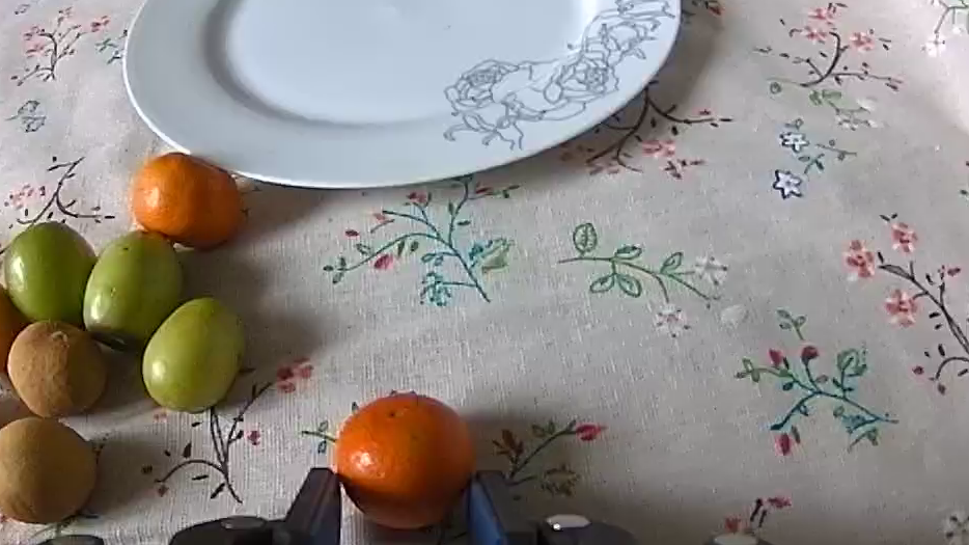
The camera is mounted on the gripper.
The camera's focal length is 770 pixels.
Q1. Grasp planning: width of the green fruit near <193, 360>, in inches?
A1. 1.2 in

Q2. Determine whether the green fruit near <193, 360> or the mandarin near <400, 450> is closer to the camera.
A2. the mandarin

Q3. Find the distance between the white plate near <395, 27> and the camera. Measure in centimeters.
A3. 26.9 cm

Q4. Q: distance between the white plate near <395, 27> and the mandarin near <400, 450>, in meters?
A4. 0.178 m

